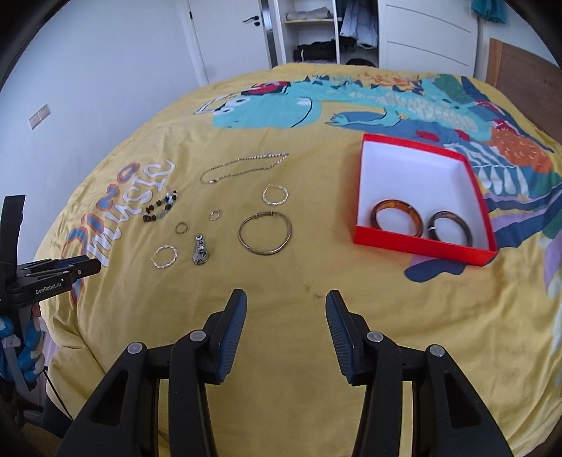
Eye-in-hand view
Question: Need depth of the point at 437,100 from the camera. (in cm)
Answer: 54.5

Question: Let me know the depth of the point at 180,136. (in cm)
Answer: 51.8

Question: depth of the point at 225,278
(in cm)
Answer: 25.2

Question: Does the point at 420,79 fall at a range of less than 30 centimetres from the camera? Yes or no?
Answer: No.

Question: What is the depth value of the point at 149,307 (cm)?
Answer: 23.2

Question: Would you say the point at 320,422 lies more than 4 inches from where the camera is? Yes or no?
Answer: Yes.

